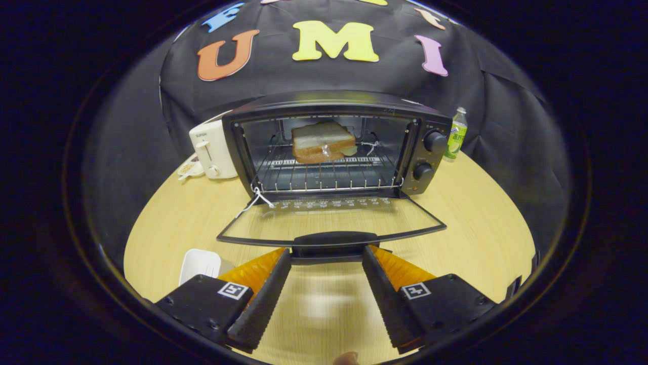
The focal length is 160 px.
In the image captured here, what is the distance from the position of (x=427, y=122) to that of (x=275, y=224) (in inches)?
10.86

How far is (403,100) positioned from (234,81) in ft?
2.026

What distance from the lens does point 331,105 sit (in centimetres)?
16.0

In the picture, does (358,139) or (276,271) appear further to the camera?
(358,139)

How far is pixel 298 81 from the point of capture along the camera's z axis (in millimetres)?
474

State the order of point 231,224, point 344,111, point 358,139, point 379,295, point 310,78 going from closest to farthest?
1. point 379,295
2. point 344,111
3. point 231,224
4. point 358,139
5. point 310,78

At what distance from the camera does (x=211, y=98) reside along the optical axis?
442 millimetres

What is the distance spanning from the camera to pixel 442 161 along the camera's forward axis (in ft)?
1.256

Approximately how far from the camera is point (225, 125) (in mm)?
159

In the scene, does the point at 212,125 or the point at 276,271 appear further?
the point at 212,125

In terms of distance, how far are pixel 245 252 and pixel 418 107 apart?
1.094ft

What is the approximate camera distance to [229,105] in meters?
0.482

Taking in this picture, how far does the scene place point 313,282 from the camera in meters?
0.164

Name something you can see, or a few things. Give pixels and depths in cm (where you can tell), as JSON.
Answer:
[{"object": "glass door", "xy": [331, 219]}, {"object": "door handle", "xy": [336, 240], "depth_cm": 14.1}, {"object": "toaster oven", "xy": [336, 144], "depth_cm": 27.3}, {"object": "wire rack", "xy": [324, 174]}, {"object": "white toaster", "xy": [212, 150], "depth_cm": 26.9}]

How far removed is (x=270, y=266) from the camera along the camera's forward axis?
10.4 centimetres

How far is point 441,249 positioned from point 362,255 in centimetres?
15.6

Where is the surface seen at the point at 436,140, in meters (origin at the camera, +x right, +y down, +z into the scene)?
(0.143, -0.068, 0.173)

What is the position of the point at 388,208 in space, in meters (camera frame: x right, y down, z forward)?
(0.103, 0.045, 0.266)
